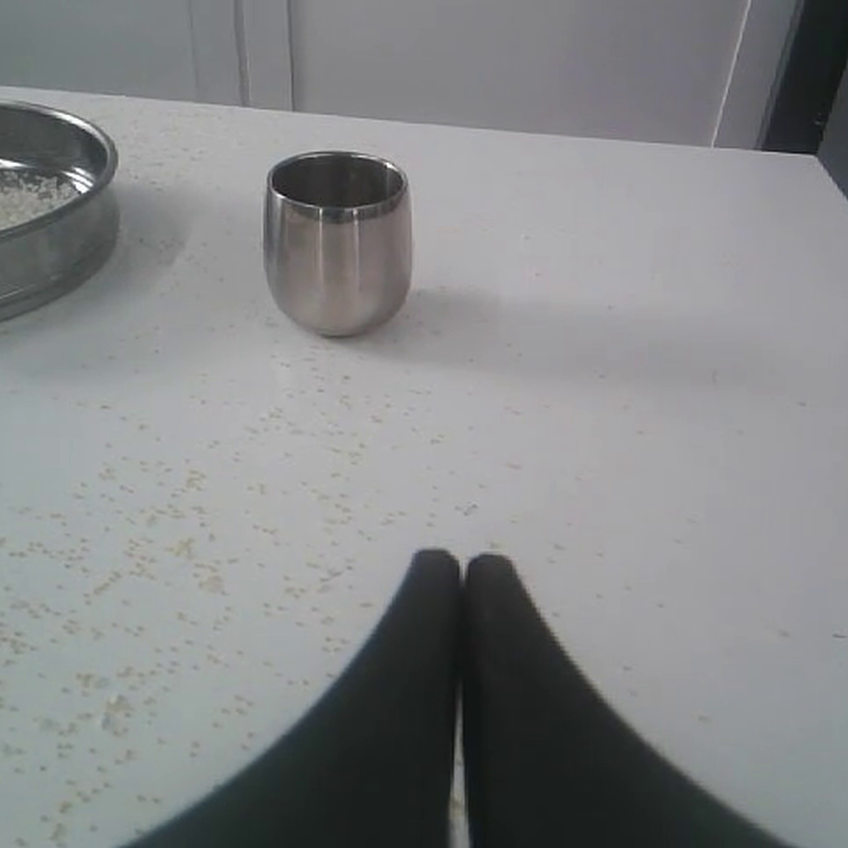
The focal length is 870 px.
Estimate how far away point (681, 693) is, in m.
0.298
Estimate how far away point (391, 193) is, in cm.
45.1
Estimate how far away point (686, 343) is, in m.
0.475
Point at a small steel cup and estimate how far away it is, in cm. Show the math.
Pixel: (361, 189)
Edges: (337, 152), (337, 336)
Size in pixels = 336 - 152 = 184 px
Actual size ≈ 9.8 cm
Distance = focal length · actual size / size in pixels = 870 · 9.8 / 184 = 46.3 cm
